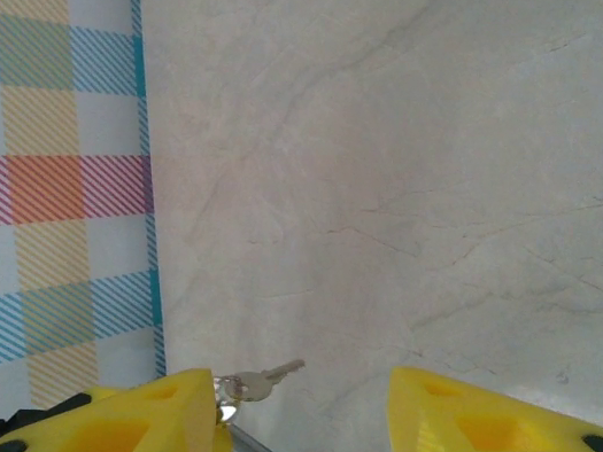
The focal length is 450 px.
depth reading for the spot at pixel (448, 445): 62 mm.
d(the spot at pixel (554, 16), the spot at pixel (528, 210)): 98 mm.
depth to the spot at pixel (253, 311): 453 mm.
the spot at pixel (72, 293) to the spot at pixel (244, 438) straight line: 316 mm.
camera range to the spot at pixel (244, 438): 486 mm.
